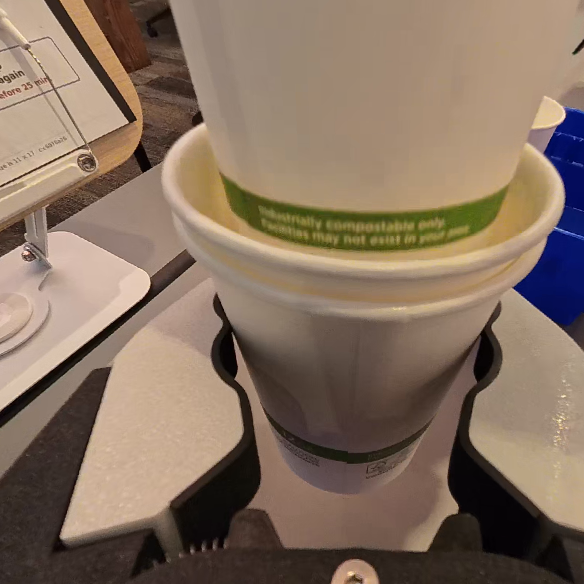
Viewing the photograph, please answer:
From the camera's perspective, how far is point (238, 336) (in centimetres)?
10.6

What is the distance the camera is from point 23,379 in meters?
0.359

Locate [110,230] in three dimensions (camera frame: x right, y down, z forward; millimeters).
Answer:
(-195, -68, 494)

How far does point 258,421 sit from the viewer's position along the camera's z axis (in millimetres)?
310

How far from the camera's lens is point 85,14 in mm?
321

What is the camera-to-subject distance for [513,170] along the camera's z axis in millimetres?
67

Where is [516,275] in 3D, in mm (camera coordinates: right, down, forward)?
(43, -3, 71)

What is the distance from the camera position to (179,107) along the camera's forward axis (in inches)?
95.64

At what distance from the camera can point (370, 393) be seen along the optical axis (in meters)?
0.092

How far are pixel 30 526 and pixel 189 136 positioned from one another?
79 mm

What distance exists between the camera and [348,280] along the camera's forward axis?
6.5cm

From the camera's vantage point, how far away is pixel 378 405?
0.096m

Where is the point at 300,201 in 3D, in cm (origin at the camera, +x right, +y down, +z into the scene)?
(0.2, -1.4, 6.4)

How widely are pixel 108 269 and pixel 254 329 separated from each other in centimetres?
39.2
